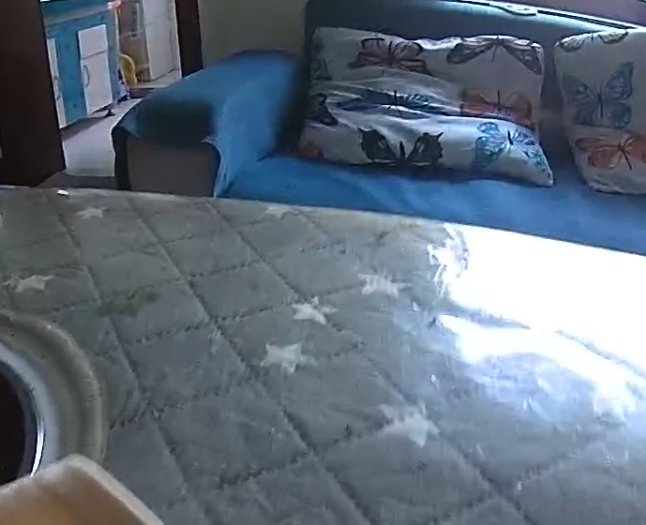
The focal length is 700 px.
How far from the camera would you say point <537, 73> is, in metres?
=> ~1.72 meters
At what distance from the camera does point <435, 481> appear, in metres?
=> ~0.26 meters
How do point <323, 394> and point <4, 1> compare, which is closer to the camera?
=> point <323, 394>
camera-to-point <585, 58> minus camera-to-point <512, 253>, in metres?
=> ~1.22 meters
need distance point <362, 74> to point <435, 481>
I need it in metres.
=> ~1.61 meters
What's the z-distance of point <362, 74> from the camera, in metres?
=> ~1.76 meters
